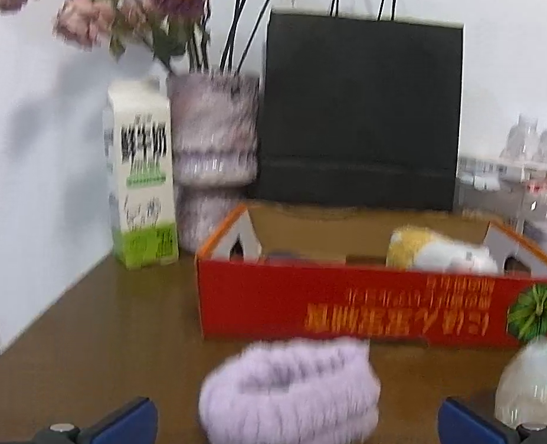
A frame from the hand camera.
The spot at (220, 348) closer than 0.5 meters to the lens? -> Yes
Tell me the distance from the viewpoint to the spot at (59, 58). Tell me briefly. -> 0.644 meters.
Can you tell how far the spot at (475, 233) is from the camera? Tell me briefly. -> Roughly 0.531 meters from the viewpoint.
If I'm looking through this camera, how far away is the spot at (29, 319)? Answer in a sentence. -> It's 0.752 meters away.
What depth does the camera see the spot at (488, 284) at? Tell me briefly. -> 0.318 meters from the camera.
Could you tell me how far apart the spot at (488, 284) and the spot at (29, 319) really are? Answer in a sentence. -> They're about 0.793 meters apart.
